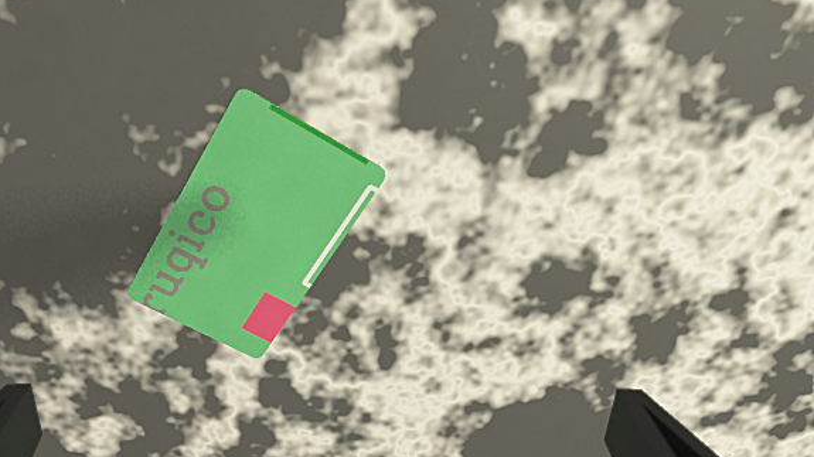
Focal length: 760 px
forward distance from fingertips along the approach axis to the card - 12 cm
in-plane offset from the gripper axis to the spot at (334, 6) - 0 cm right, then 5 cm up
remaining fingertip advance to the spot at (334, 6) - 12 cm
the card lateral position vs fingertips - 2 cm left
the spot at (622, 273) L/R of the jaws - right
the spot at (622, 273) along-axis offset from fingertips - 13 cm
